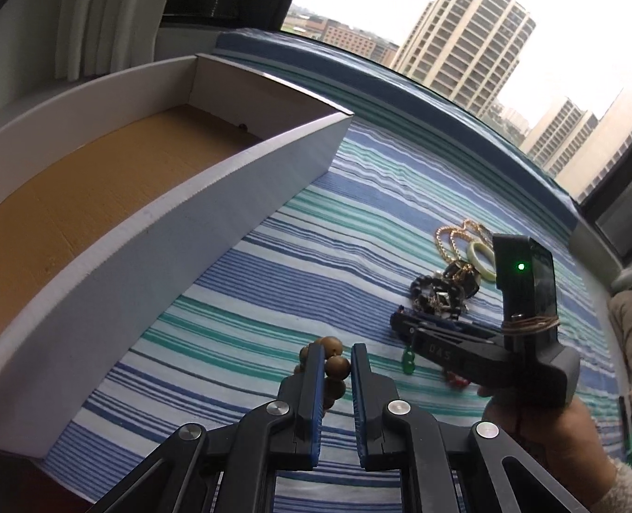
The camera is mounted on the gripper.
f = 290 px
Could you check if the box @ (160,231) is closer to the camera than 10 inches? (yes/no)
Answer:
Yes
